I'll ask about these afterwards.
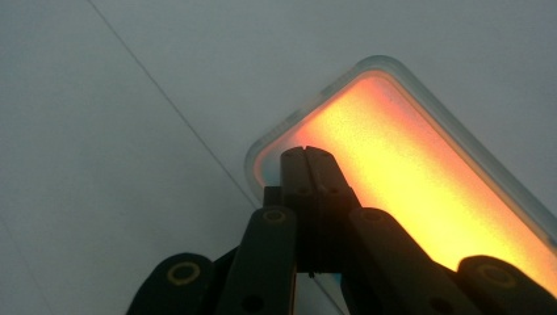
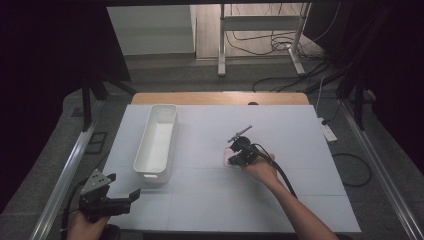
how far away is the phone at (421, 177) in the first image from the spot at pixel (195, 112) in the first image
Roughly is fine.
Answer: About 98 millimeters
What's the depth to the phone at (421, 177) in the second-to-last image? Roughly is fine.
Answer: About 110 millimeters
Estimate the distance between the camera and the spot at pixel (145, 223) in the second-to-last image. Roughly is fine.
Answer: About 120 millimeters
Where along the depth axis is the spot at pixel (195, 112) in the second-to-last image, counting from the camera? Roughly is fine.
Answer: About 127 millimeters
